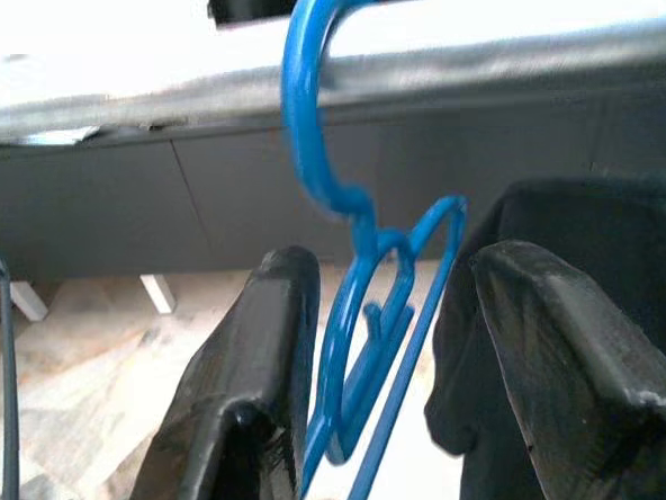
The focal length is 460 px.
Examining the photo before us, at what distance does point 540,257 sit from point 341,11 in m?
0.069

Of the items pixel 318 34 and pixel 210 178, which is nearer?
pixel 318 34

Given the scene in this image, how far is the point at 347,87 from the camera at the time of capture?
0.110 m

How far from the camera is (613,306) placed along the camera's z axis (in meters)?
0.068

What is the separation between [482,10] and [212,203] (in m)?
0.874

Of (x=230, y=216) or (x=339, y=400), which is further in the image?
(x=230, y=216)

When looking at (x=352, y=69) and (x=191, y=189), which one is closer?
(x=352, y=69)

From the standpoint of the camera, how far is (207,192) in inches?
35.81

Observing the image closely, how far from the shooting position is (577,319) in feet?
0.216

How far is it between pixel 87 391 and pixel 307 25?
1.263m

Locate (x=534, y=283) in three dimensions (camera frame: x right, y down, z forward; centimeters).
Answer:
(3.3, 0.5, 7.4)

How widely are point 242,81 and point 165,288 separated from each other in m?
1.247

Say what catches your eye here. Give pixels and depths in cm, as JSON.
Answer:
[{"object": "blue hook", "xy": [313, 117], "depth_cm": 9.8}]

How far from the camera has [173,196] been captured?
36.22 inches

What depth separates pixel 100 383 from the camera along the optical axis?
114.3 centimetres

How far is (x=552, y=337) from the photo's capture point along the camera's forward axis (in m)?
0.068

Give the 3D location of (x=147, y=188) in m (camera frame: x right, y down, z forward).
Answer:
(-0.372, -0.123, 0.911)

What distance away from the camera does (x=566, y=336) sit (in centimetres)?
6.5
